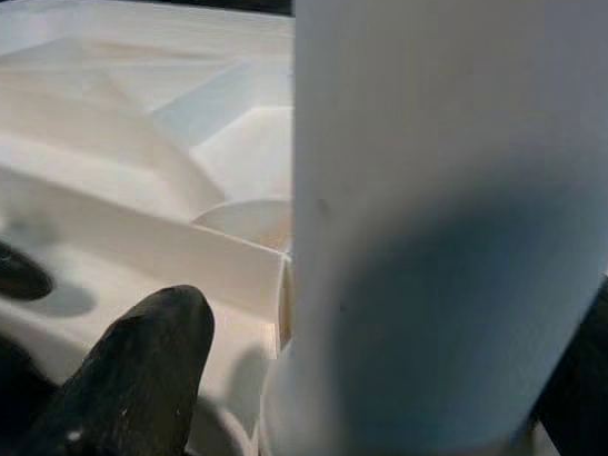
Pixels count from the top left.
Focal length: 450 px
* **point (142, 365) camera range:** 7 cm
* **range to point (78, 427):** 6 cm
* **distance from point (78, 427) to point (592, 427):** 7 cm
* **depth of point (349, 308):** 6 cm
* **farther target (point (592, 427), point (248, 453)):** point (248, 453)
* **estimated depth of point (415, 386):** 6 cm
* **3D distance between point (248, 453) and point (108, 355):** 4 cm
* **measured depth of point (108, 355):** 7 cm
